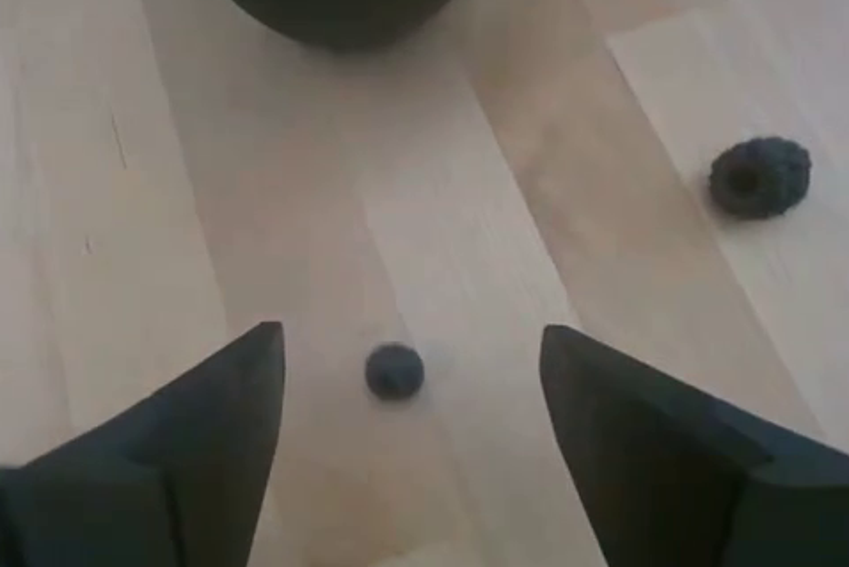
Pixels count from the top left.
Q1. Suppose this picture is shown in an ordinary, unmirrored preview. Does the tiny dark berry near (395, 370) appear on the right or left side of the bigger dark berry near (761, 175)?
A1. Left.

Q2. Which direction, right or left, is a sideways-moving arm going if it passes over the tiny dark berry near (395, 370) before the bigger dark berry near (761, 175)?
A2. Right.

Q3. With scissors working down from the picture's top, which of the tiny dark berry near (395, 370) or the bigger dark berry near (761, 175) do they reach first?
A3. The bigger dark berry.

